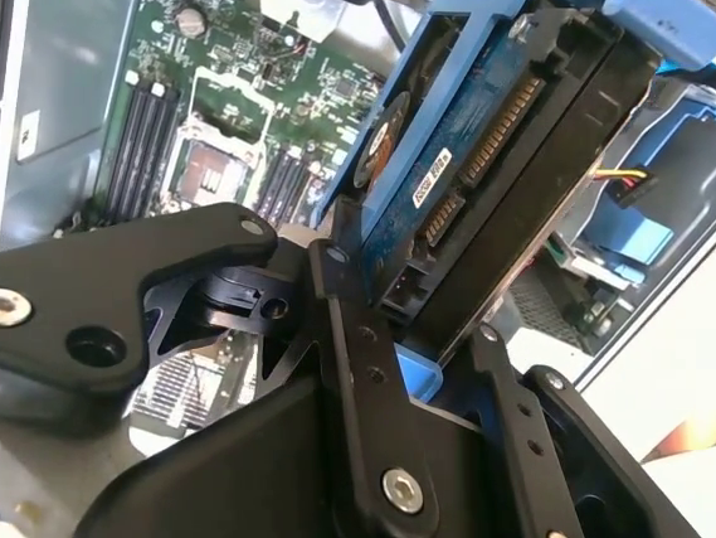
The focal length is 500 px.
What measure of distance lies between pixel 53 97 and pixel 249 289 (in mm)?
297

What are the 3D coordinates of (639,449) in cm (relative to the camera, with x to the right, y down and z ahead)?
(38.3, 24.5, 66.2)

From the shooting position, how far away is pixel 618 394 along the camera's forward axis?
23.50 inches

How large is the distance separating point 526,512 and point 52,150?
15.31 inches

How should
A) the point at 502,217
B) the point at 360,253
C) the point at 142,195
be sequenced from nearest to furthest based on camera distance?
the point at 502,217 < the point at 360,253 < the point at 142,195

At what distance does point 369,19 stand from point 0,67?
25.4cm

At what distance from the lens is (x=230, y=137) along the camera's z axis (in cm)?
42.6

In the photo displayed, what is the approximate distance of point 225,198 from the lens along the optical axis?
1.507 ft

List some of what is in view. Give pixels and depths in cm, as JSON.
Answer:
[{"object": "disk", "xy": [475, 155], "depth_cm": 10.4}]

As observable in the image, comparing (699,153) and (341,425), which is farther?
(699,153)

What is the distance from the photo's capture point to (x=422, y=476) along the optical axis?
69mm

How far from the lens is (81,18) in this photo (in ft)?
1.021

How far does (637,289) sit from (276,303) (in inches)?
12.29

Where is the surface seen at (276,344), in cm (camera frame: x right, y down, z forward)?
(-1.8, 1.7, 11.4)

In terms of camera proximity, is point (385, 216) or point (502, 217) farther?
point (385, 216)

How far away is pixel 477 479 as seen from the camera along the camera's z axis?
0.083 meters

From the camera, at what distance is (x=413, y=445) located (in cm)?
7.4

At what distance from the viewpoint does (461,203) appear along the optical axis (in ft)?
0.348
